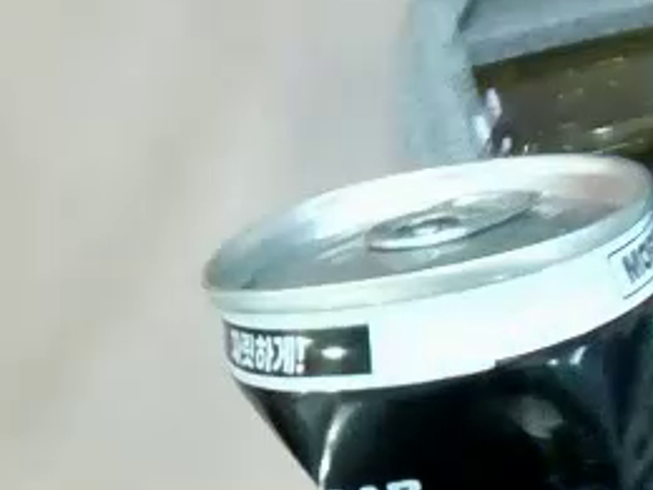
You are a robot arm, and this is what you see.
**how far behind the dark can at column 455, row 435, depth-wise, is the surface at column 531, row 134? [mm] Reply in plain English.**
I'd say 190 millimetres.

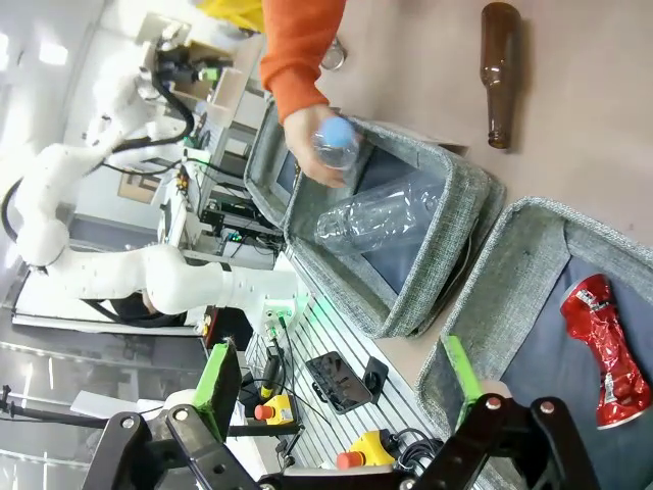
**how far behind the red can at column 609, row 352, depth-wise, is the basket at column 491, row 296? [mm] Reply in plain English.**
I'd say 112 millimetres.

